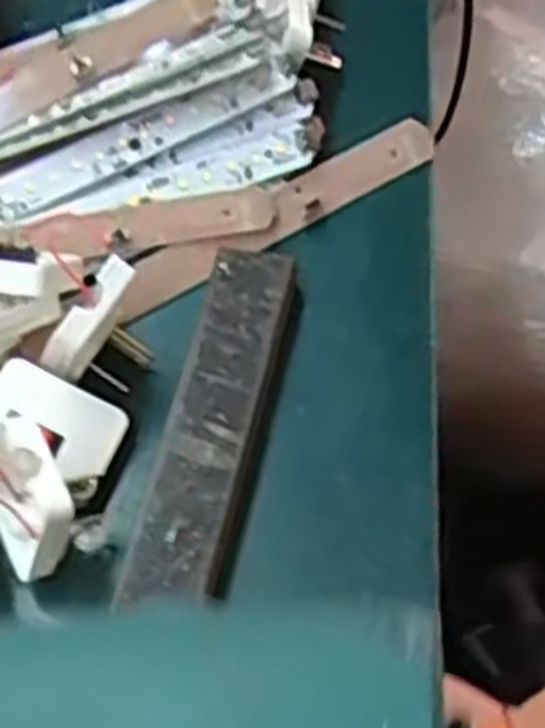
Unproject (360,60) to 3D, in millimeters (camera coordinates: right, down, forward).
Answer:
(35, -123, 463)

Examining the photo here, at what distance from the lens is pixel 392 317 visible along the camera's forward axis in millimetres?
410

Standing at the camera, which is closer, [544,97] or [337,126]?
[337,126]

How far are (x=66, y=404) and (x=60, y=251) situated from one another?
0.067m

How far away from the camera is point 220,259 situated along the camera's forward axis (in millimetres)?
399

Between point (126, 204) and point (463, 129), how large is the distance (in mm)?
334

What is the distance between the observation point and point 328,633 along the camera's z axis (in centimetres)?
14.9

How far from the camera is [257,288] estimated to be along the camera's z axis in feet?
1.283

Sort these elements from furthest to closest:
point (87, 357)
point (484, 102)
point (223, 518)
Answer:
point (484, 102)
point (87, 357)
point (223, 518)

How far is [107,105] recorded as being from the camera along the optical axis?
418mm

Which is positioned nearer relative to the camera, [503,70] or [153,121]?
[153,121]

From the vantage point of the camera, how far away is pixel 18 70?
0.429 meters

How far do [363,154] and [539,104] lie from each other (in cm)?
29.8

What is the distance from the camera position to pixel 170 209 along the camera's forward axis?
1.362 feet

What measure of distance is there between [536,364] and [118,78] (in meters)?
0.372

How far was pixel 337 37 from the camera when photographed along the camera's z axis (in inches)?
18.05

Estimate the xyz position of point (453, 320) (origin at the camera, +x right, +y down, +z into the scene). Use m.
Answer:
(0.110, -0.025, 0.662)

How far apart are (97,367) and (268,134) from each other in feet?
0.380

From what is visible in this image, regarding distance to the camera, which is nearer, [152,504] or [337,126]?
[152,504]

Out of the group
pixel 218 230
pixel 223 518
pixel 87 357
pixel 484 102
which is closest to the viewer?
pixel 223 518

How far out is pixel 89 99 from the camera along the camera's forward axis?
1.371 ft

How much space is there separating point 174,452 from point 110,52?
166 millimetres

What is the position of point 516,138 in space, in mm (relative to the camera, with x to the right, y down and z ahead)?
(151, -137, 695)
